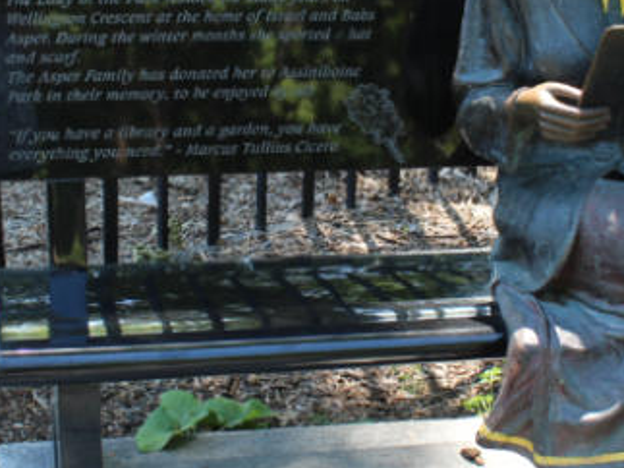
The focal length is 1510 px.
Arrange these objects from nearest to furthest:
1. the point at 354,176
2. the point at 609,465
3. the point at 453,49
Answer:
the point at 609,465, the point at 453,49, the point at 354,176

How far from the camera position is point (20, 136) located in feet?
11.5

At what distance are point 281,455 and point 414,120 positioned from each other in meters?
0.92

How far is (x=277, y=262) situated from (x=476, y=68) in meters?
0.76

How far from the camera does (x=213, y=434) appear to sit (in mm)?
4007

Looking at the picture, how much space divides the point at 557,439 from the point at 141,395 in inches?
63.4

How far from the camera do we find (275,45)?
11.9ft

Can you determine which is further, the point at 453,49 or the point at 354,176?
the point at 354,176

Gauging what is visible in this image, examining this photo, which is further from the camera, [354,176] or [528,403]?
[354,176]

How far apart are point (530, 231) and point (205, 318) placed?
75 cm

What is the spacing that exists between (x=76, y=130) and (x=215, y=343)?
661 mm

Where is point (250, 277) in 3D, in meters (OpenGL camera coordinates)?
(-0.15, -0.11, -3.72)

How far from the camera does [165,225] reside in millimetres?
4645

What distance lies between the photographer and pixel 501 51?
345 cm

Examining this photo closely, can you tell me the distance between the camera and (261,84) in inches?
144

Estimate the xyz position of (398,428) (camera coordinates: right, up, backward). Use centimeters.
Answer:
(23, -52, -404)

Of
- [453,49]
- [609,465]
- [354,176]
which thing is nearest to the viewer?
[609,465]

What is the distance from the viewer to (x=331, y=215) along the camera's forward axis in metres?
5.35

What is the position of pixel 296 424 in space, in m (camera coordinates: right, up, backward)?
(-0.04, -0.53, -4.25)

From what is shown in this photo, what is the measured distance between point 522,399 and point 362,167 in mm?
925

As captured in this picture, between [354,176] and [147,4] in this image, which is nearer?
[147,4]

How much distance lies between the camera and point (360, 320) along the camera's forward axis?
337 centimetres

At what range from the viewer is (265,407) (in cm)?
422
